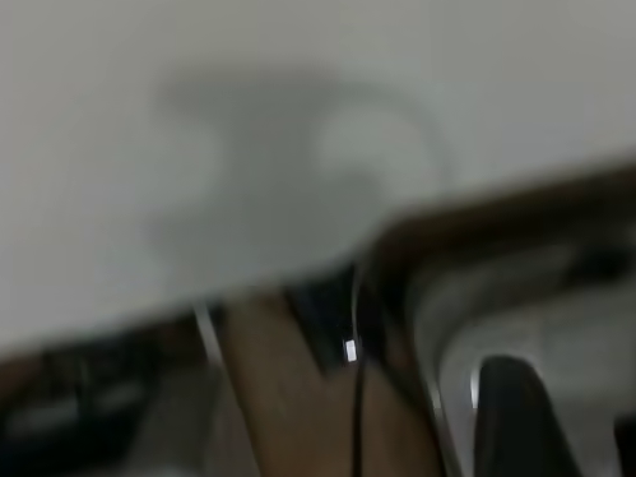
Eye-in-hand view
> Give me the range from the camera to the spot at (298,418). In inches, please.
Approximately 37.2 in.
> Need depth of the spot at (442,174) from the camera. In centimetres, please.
Approximately 47.0 cm.
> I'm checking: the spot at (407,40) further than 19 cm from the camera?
Yep.
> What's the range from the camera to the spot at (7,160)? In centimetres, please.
Approximately 45.8 cm.
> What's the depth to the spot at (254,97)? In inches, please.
Approximately 18.0 in.
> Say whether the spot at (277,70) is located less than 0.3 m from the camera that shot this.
Nope.
